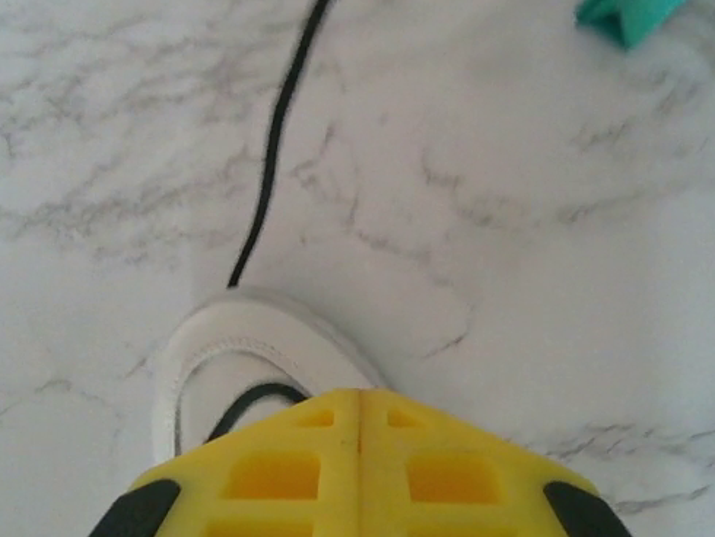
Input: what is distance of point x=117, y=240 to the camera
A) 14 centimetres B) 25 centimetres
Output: B
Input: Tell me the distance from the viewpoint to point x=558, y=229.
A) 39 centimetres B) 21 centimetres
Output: B
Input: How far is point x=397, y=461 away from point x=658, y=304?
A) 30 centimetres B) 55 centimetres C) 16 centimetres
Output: C
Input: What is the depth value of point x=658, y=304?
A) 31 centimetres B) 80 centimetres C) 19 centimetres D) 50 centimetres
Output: C
